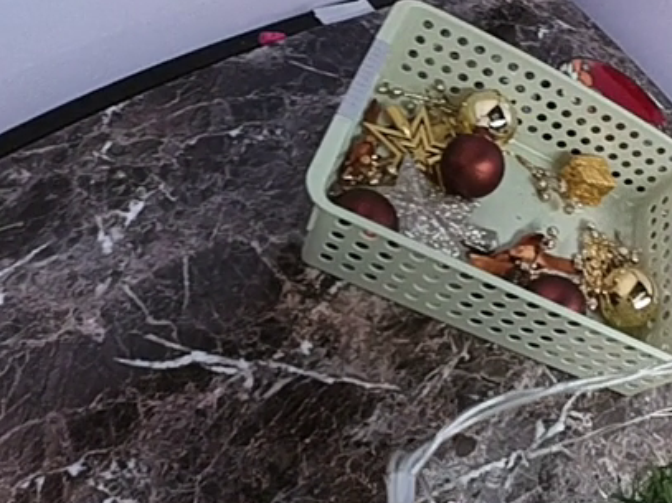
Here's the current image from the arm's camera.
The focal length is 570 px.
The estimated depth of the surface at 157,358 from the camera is 12 in.
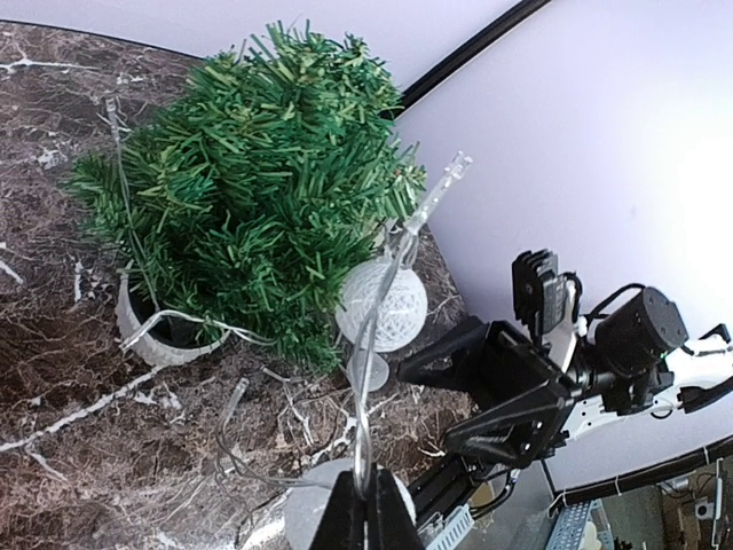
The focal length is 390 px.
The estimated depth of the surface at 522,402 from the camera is 9 in.
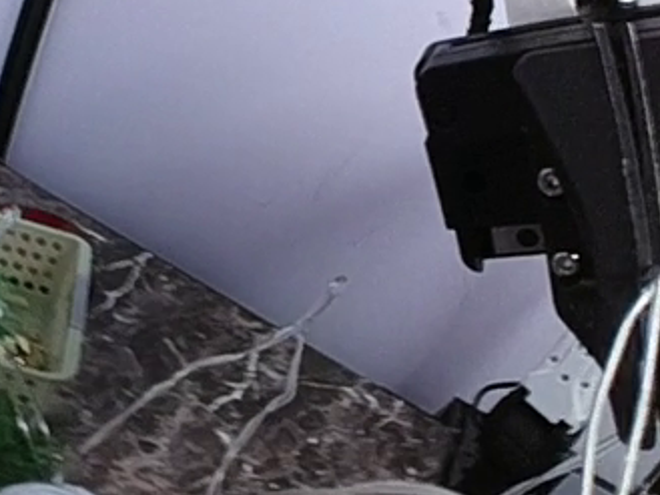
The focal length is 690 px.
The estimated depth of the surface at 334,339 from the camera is 34 in.
